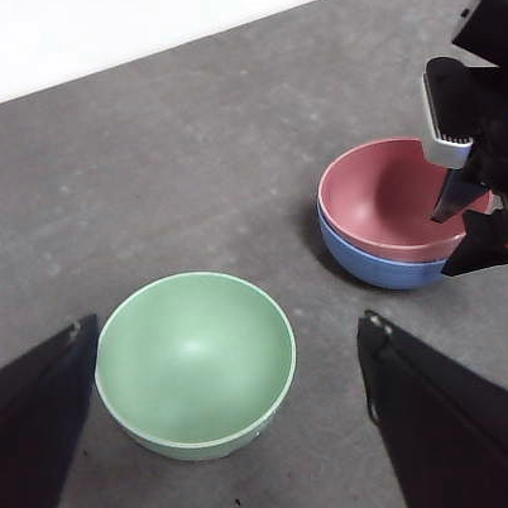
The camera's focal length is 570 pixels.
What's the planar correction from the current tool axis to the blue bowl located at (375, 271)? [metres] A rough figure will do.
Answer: 0.13 m right, then 0.16 m down
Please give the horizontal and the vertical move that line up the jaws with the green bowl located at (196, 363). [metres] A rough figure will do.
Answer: 0.03 m left, then 0.21 m down
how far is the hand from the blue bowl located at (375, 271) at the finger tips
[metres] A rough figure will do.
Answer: 0.41 m
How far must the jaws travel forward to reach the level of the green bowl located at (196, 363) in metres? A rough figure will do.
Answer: 0.30 m
